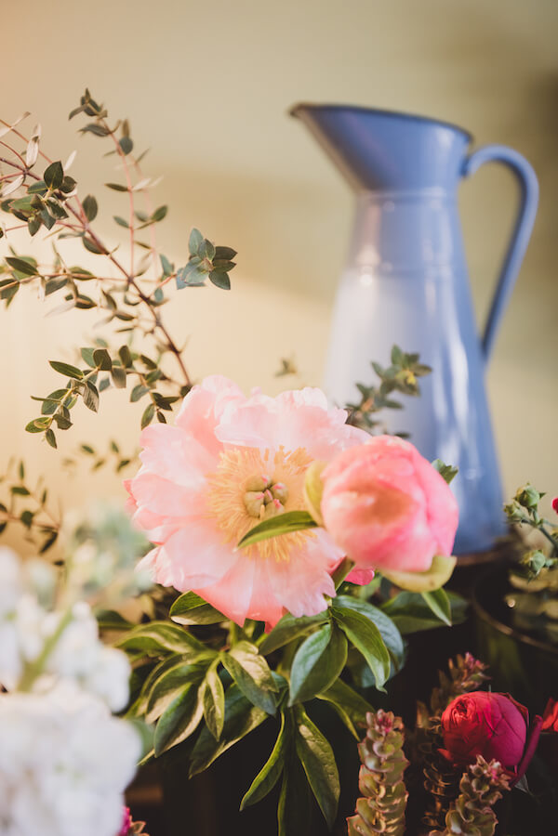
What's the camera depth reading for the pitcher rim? Approx. 69.6 cm
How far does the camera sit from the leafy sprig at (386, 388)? Approx. 61.0 cm
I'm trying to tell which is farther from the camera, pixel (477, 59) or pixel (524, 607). Pixel (477, 59)
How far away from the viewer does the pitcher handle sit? Approx. 77.8 cm
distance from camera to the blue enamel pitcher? Approx. 74.2 cm
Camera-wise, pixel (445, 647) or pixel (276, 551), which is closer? Pixel (276, 551)
